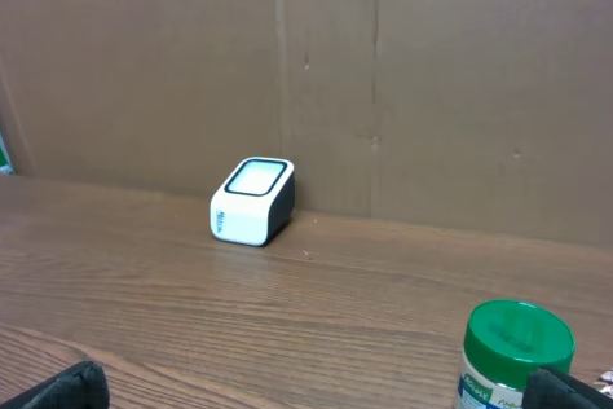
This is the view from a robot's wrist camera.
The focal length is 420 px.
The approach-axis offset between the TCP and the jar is 5.5 inches.
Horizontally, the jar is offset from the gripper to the right.
